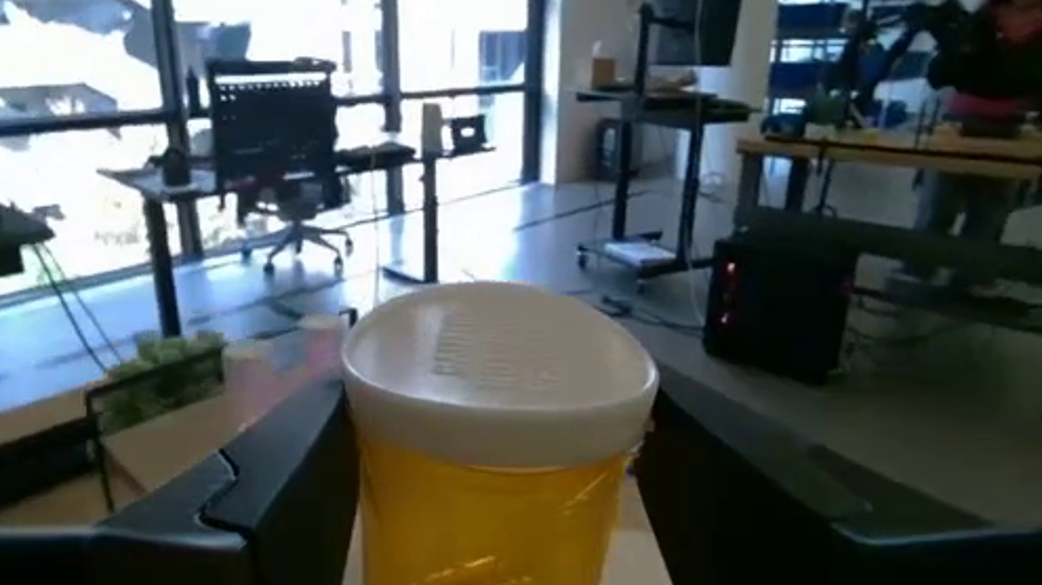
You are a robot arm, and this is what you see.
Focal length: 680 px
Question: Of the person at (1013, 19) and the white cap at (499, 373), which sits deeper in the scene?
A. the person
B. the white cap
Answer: A.

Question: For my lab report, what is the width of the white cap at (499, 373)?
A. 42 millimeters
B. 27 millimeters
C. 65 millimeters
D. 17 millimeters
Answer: A.

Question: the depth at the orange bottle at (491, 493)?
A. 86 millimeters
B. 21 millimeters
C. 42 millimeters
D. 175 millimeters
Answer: A.

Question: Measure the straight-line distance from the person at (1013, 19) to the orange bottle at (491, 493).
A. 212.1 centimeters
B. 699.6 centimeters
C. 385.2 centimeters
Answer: C.

